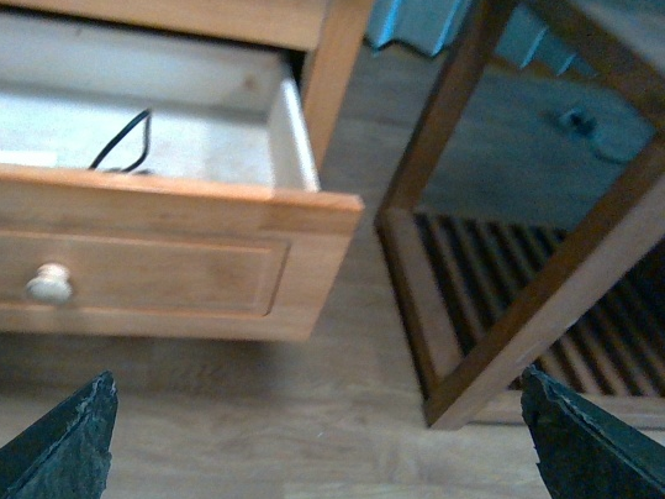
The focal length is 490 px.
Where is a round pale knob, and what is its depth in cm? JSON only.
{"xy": [49, 285], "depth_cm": 28.8}
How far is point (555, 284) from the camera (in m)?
0.45
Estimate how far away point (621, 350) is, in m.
0.77
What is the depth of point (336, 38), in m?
0.42
